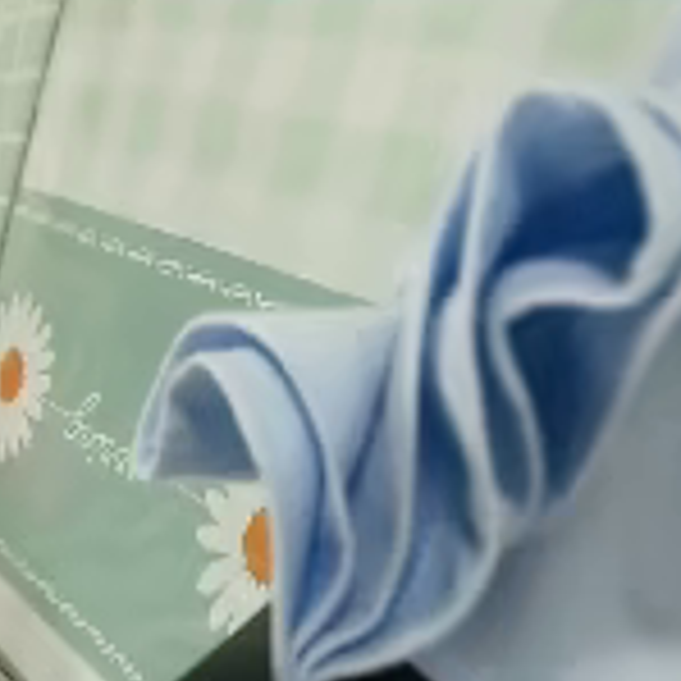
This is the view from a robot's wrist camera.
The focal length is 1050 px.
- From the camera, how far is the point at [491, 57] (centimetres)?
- 47.7 centimetres from the camera.
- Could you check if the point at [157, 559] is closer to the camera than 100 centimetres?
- Yes
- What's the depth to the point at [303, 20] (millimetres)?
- 575 millimetres, roughly.
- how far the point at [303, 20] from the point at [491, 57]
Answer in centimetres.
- The distance is about 13.9 centimetres.
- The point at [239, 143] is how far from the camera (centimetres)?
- The camera is 60.3 centimetres from the point at [239, 143].
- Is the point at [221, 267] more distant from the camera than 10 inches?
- Yes
